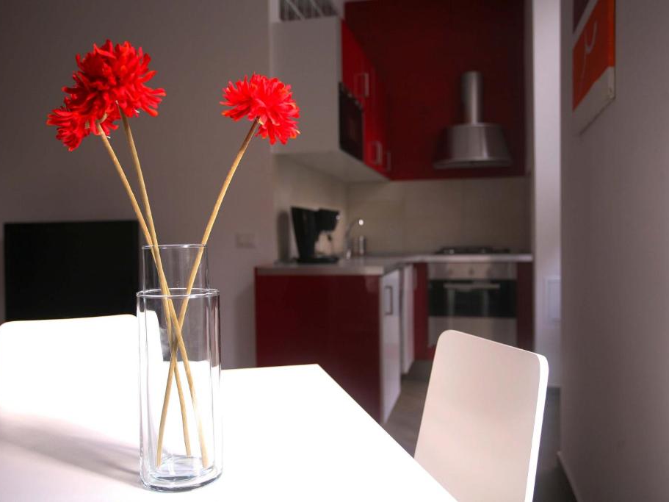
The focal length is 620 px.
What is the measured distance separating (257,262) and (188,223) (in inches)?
18.1

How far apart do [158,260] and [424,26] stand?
4623mm

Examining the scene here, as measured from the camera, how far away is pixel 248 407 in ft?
3.84

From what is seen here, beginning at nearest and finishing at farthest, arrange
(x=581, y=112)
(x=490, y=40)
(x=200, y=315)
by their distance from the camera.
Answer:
(x=200, y=315), (x=581, y=112), (x=490, y=40)

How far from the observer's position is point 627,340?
1528mm

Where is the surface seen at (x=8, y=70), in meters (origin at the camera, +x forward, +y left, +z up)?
(3.60, 1.93, 1.06)

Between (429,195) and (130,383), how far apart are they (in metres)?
3.89

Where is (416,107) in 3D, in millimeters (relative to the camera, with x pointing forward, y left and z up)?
(5014, -660, 1161)

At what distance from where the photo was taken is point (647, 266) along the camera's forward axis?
1349 mm

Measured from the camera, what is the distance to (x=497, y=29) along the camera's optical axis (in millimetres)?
4806

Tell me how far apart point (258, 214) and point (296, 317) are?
595 mm

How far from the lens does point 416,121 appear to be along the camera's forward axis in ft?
16.5

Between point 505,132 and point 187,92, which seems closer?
point 187,92

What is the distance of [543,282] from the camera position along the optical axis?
12.7ft

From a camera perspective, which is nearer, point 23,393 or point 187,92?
point 23,393

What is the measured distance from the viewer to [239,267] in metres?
3.29

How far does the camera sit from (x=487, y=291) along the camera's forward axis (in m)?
4.23

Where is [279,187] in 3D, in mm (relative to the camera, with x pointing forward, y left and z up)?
(3365, 302, 350)

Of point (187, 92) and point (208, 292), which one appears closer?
point (208, 292)

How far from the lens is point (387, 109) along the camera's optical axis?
5059 millimetres

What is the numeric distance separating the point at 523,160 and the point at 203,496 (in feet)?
14.6

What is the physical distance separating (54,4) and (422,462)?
3.45m

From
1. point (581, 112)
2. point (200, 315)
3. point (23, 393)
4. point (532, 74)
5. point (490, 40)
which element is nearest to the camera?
point (200, 315)
